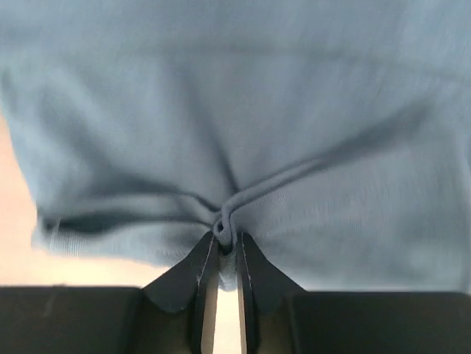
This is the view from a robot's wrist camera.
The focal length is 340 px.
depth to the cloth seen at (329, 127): 12.7 cm.
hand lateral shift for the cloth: Right by 3.9 cm.
